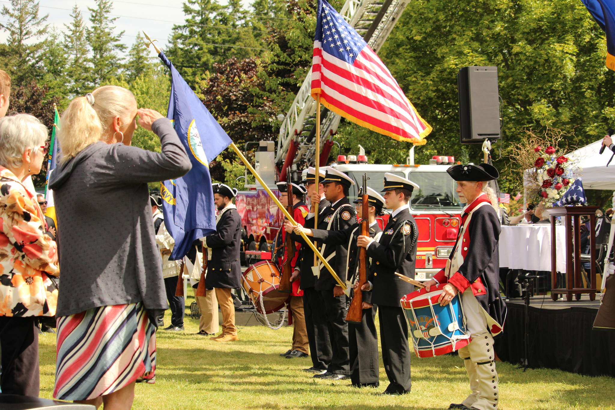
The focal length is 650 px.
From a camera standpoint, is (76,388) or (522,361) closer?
(76,388)

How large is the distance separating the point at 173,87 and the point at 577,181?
7.53 metres

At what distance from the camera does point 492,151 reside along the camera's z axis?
21188mm

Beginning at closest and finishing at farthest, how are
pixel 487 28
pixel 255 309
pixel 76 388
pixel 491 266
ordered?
pixel 76 388, pixel 491 266, pixel 255 309, pixel 487 28

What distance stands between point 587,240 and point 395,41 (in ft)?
44.4

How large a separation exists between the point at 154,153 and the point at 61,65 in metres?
61.2

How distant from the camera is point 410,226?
6.07 meters

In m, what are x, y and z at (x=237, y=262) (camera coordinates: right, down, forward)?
(-1.05, 0.88, 9.84)

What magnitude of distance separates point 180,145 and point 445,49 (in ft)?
66.0

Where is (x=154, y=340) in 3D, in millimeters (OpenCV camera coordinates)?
(-747, 659, 3162)

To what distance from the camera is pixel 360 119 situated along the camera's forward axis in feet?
23.2

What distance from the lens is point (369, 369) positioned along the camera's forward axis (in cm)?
647

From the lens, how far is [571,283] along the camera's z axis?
30.0 feet

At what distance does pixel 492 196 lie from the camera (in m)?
5.68

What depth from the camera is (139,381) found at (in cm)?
316

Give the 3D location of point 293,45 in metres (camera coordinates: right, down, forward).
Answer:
(-0.58, -6.71, 27.34)

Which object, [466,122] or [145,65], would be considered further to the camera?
[145,65]

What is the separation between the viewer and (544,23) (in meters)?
20.9

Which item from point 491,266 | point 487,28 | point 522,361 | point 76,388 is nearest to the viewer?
point 76,388

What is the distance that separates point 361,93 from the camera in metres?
7.14

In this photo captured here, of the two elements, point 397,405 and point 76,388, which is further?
point 397,405

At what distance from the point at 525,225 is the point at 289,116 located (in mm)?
10045

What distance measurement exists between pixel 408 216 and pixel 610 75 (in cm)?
1810
